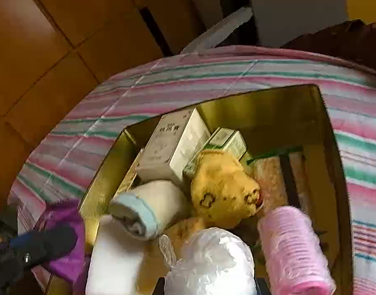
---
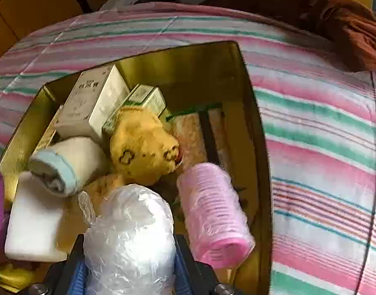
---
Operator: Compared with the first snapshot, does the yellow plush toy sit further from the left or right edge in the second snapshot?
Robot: right
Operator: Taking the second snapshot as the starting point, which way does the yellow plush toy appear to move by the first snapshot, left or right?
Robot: right
